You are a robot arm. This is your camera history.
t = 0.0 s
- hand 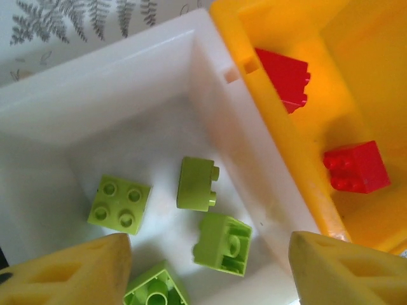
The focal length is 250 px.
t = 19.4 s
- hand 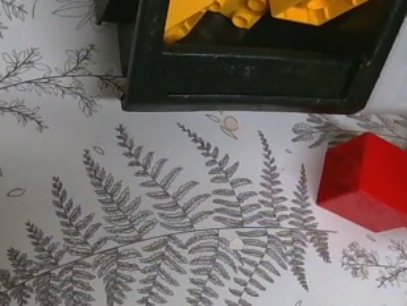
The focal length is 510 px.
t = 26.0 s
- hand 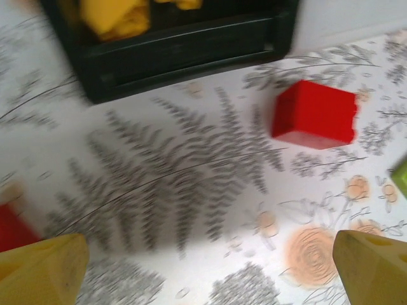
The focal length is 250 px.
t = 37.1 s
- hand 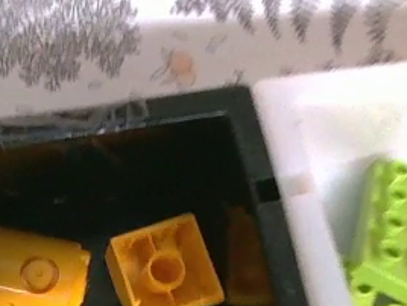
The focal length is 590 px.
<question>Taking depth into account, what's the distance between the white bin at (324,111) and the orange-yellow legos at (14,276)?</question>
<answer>11.9cm.</answer>
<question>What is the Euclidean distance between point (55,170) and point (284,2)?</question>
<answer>16.2cm.</answer>
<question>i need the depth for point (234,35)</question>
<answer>28.7cm.</answer>
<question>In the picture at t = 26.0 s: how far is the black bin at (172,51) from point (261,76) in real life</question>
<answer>7.4cm.</answer>
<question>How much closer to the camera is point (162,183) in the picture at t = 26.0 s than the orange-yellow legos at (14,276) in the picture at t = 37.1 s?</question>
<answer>4.2cm.</answer>
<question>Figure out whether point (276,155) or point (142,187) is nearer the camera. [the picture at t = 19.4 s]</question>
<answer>Point (142,187).</answer>
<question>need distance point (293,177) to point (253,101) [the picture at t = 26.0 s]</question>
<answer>5.9cm.</answer>
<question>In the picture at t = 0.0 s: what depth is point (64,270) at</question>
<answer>7.2cm.</answer>
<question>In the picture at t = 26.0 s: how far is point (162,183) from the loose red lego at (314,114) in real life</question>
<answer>10.0cm.</answer>
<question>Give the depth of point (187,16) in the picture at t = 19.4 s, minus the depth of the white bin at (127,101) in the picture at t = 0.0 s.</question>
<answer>6.8cm.</answer>
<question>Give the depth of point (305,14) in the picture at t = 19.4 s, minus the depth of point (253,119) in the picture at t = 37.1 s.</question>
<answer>6.7cm.</answer>
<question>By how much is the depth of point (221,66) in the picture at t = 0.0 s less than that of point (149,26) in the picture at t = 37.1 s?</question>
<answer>16.6cm.</answer>
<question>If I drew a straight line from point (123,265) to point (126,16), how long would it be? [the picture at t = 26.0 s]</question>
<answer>14.2cm.</answer>
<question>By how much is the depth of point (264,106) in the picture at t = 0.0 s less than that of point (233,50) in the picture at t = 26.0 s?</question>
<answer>2.4cm.</answer>
